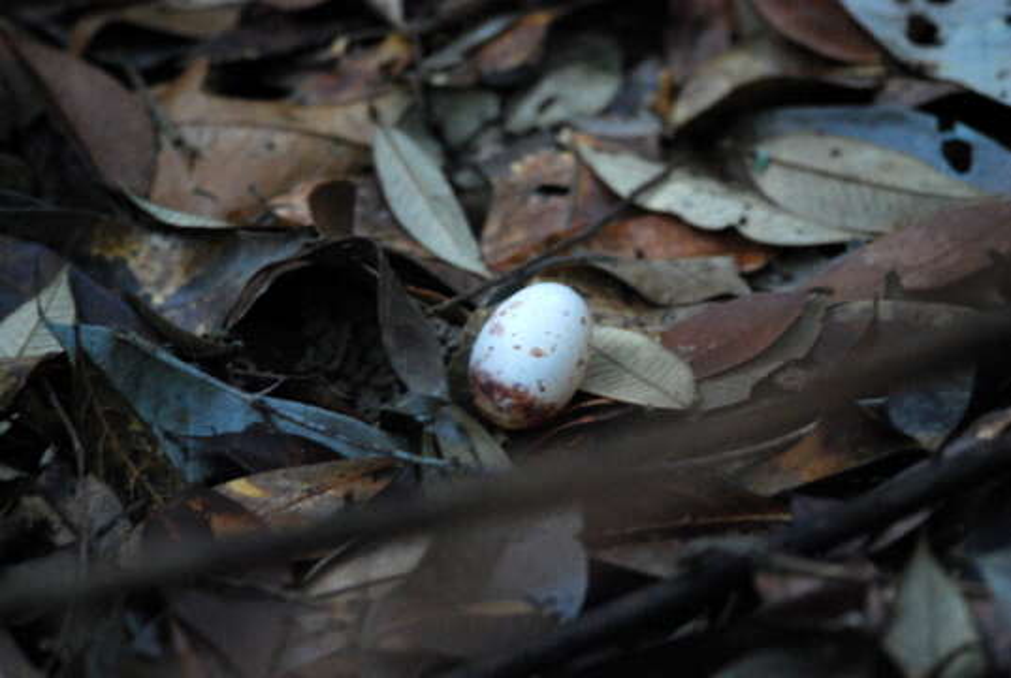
> What's the depth to the brown leaf located at 275,113? Report lengths in cm.
34.5
> Looking at the egg shell located at 531,355, how wide is it? Report lengths in cm.
2.0
> need width of the dry leaf located at 424,200
Report lengths in cm.
1.3
> Tell me how far into the scene the twig located at 556,247 sits, measured from the camera. Report lengths in cm.
31.6
> Need the dead leaf located at 706,200's length. Report lengths in cm.
6.1
> I need to know which is nearer the camera, the wet leaf located at 209,402 or the dead leaf located at 706,200.
wet leaf
